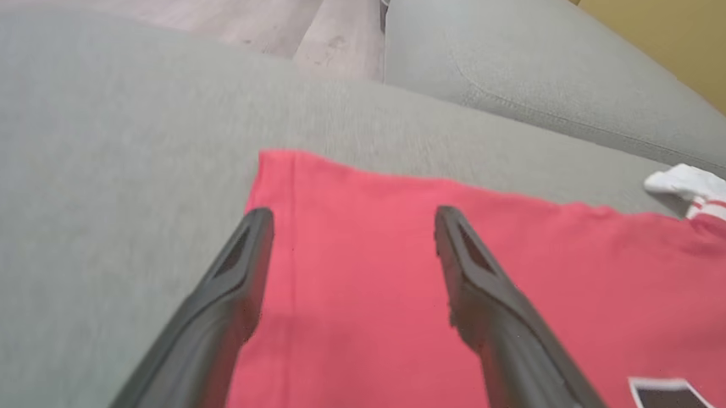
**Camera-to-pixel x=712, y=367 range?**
0.180 metres

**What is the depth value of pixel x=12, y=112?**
0.193 metres

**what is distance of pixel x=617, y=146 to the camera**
0.548 metres

